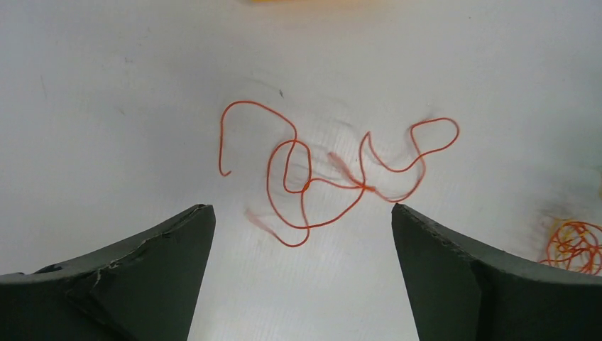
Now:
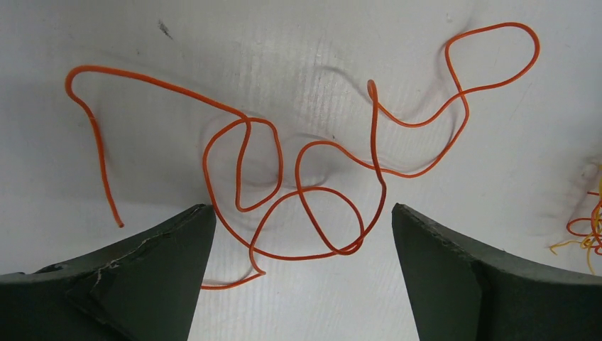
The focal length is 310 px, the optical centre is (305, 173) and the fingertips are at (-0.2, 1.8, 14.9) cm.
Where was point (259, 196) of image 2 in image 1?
[297, 186]
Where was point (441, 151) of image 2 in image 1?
[409, 191]
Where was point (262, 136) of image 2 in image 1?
[301, 152]
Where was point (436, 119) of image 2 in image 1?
[407, 171]
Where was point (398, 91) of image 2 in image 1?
[384, 146]
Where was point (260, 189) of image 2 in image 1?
[298, 182]
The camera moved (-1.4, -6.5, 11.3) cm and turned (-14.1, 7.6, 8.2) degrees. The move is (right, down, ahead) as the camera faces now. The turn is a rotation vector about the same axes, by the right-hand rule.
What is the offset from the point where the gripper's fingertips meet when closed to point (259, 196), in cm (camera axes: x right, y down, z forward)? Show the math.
In image 1: (297, 186)
Lens distortion: small
Corrected for the turn = (297, 186) rotated by (14.1, -7.6, -8.2) degrees = (251, 113)
Parallax in y = 113 - 196 = -83 px
Pixels from centre = 113 - 173 = -60 px
Depth = (focal length * move down - pixels from centre * move ahead) / parallax = (310 * (-6.5) - (-60) * 11.3) / (-83) = (-2015 - (-678)) / (-83) = -1337 / (-83) = 16.1 cm
Right of the camera = (x - centre x) * depth / focal length = (259 - 305) * 16.1 / 310 = -2.4 cm
Down from the camera = (y - centre y) * depth / focal length = (196 - 173) * 16.1 / 310 = 1.2 cm
Offset = (right, down, depth) - fingertips = (-2.4, 1.2, 16.1) - (-0.2, 1.8, 14.9) = (-2.2, -0.6, 1.2) cm
If I closed now, would that point be between the fingertips? maybe
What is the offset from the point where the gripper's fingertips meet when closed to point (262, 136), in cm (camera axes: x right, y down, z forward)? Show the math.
In image 1: (301, 152)
Lens distortion: small
Corrected for the turn = (301, 152) rotated by (14.1, -7.6, -8.2) degrees = (249, 76)
Parallax in y = 76 - 136 = -60 px
Pixels from centre = 76 - 173 = -97 px
Depth = (focal length * move down - pixels from centre * move ahead) / parallax = (310 * (-6.5) - (-97) * 11.3) / (-60) = (-2015 - (-1096.1)) / (-60) = -918.9 / (-60) = 15.3 cm
Right of the camera = (x - centre x) * depth / focal length = (262 - 305) * 15.3 / 310 = -2.1 cm
Down from the camera = (y - centre y) * depth / focal length = (136 - 173) * 15.3 / 310 = -1.8 cm
Offset = (right, down, depth) - fingertips = (-2.1, -1.8, 15.3) - (-0.2, 1.8, 14.9) = (-1.9, -3.6, 0.4) cm
If I closed now, would that point be between the fingertips? no
